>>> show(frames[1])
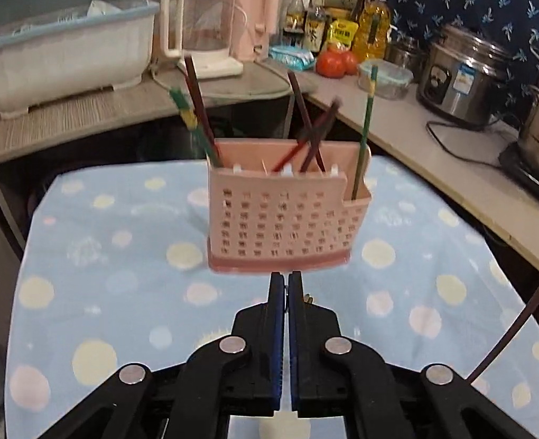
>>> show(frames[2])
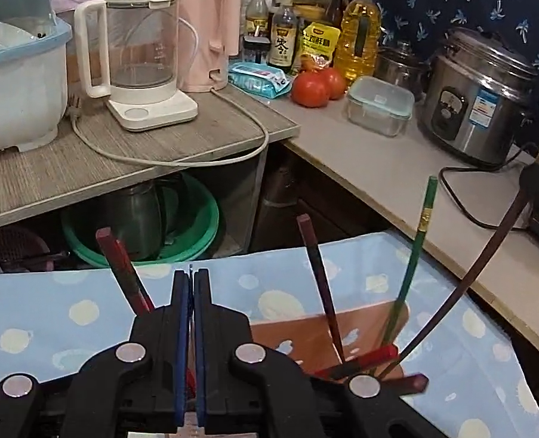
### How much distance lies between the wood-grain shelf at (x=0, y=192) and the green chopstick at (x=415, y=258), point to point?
48.8cm.

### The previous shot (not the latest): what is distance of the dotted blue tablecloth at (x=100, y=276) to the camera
35.8cm.

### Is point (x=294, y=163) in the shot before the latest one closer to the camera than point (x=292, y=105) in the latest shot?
Yes.

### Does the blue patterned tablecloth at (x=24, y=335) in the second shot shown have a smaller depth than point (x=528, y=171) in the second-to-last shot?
Yes.

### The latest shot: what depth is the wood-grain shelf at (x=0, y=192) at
39.4cm.

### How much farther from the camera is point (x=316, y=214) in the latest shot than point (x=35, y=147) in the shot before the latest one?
39.9cm.

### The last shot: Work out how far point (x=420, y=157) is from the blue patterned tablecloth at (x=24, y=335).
75.0cm.

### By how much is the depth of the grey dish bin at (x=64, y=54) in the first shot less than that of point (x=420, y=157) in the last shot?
25.3cm.

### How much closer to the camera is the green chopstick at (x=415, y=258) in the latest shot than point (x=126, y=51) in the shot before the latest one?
29.0cm.

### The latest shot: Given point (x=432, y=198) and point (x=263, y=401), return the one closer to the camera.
Point (x=263, y=401).

